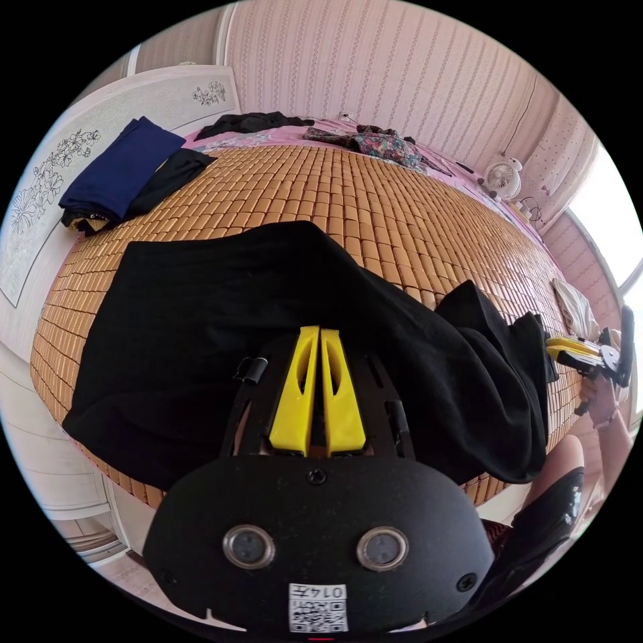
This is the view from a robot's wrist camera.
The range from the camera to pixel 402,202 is 13 in.
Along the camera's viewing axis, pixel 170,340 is 6 in out.
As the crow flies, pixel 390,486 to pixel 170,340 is 8 in.
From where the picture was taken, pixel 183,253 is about 8 in away.
